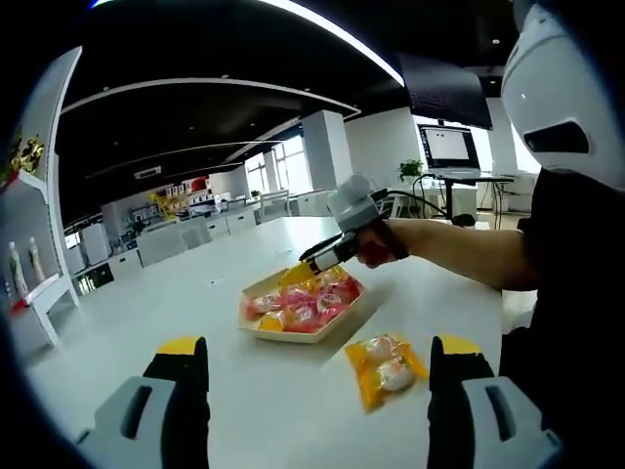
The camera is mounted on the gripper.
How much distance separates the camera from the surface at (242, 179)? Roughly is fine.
About 218 inches from the camera.
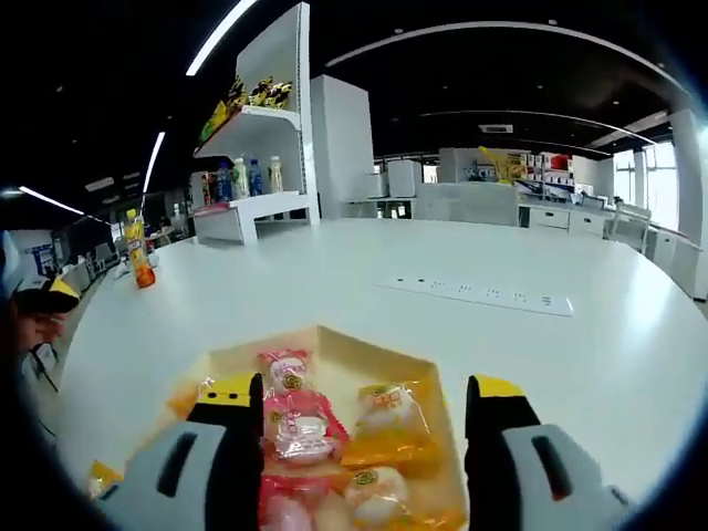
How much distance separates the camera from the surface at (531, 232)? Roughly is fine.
About 25 inches from the camera.
